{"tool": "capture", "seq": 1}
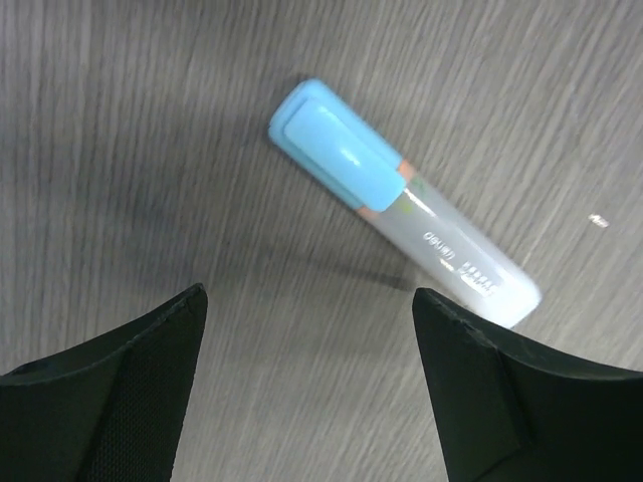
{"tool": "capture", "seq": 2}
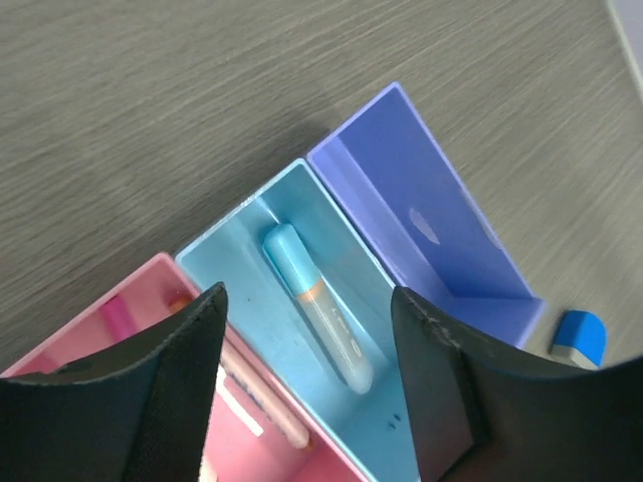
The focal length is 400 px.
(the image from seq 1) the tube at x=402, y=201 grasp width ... 2 cm
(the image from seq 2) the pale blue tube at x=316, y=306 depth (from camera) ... 24 cm
